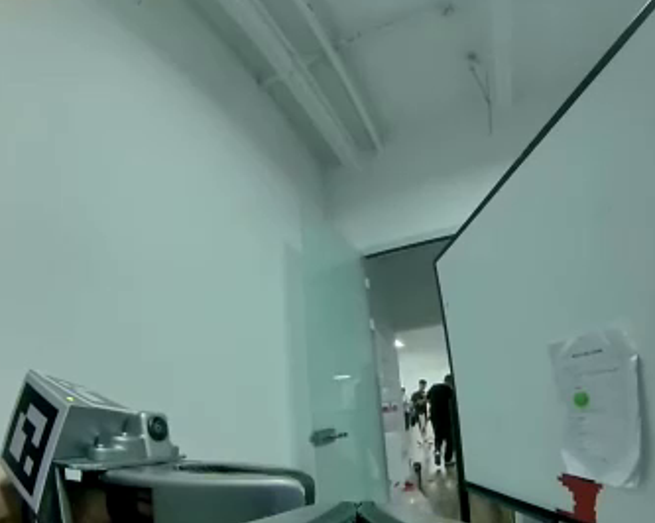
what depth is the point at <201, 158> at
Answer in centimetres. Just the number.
151.8

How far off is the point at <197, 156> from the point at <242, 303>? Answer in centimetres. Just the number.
77.6

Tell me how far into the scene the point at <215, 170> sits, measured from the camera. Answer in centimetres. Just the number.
158.5

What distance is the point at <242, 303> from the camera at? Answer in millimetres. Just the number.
1426

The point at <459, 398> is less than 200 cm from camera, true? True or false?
True.

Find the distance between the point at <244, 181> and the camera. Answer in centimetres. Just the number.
179.3

